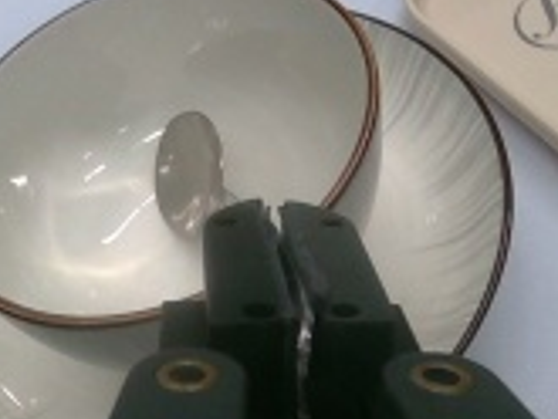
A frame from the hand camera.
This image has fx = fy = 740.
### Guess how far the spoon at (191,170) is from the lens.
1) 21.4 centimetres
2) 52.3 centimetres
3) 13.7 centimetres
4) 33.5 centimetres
1) 21.4 centimetres

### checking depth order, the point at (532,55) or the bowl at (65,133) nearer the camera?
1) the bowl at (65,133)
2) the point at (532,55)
1) the bowl at (65,133)

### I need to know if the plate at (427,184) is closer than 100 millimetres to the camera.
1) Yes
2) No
2) No

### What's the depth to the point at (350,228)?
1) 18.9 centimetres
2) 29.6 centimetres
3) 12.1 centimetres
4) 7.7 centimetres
3) 12.1 centimetres

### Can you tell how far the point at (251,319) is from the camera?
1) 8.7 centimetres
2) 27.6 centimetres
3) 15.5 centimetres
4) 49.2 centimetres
1) 8.7 centimetres

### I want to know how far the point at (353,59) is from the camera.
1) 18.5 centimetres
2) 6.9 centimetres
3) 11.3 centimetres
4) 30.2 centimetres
1) 18.5 centimetres

